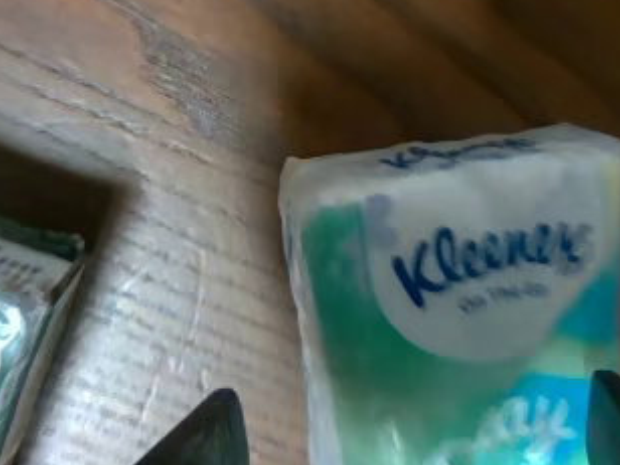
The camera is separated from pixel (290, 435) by 5.2 inches.
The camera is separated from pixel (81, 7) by 4.2 inches.
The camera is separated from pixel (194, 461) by 2.9 inches.
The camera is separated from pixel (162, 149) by 4.5 inches.
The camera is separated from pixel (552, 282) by 3.6 inches.
